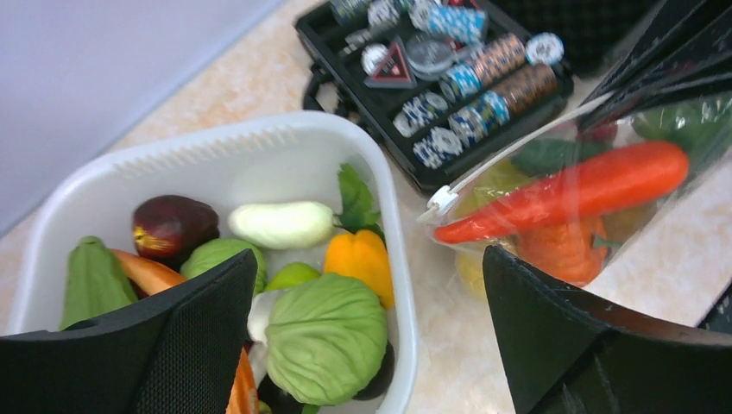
**which is deeper the spot at pixel (22, 122) or the spot at pixel (507, 204)**
spot at pixel (22, 122)

**Checking: how far is the spot at pixel (382, 316) from my camera right now in cm? Just the number.**
28.7

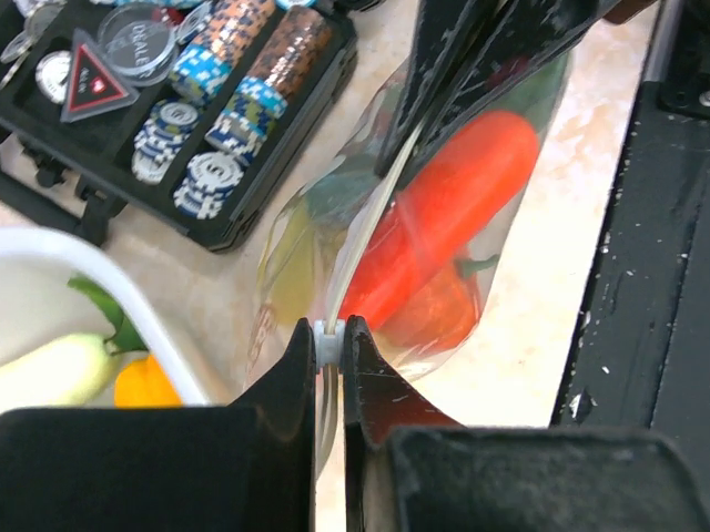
**Checking: how far is the spot at pixel (545, 446) from my camera right now in cm? Just the number.**
3.4

